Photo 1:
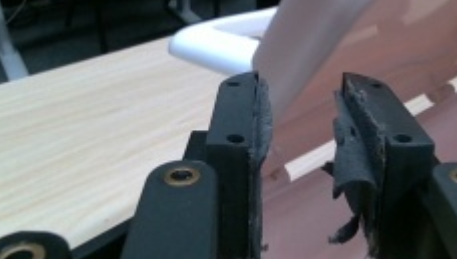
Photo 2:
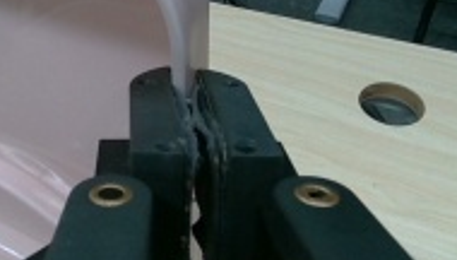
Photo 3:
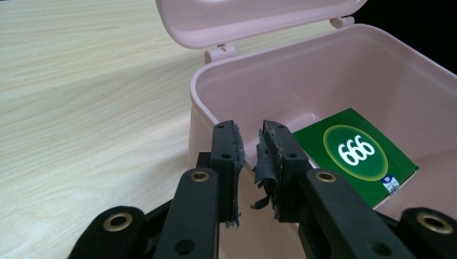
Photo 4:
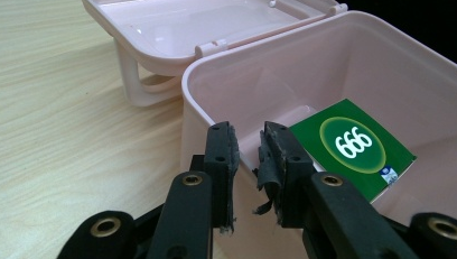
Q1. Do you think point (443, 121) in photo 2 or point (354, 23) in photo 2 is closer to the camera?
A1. point (443, 121) in photo 2

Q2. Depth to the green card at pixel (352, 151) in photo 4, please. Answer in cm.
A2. That's 18.6 cm.

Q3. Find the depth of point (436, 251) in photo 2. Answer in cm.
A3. Somewhere near 36.4 cm.

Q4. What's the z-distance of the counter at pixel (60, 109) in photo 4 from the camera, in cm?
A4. Roughly 25.1 cm from the viewpoint.

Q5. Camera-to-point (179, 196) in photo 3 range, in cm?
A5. I'd estimate 6.2 cm.

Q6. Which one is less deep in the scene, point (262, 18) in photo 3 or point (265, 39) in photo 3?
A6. point (262, 18) in photo 3

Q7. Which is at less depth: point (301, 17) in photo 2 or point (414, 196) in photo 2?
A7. Point (414, 196) in photo 2 is the nearer one.

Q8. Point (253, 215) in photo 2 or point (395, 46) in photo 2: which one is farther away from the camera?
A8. Point (395, 46) in photo 2.

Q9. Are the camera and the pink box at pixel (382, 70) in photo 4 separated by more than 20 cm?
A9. yep

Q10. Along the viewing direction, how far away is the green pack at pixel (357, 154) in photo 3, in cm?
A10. 18.5 cm from the camera.

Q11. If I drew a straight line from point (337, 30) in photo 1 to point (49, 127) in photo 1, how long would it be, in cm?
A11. Around 41.5 cm, point to point.

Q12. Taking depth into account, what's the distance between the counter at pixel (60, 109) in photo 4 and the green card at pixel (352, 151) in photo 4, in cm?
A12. About 28.0 cm, straight-line.

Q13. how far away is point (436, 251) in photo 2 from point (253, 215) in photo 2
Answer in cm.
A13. That's roughly 31.7 cm.

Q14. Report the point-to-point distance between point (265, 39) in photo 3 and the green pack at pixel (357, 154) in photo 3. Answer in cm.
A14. I'd say 30.7 cm.

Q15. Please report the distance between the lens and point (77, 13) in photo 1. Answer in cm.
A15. Depth: 197.5 cm.

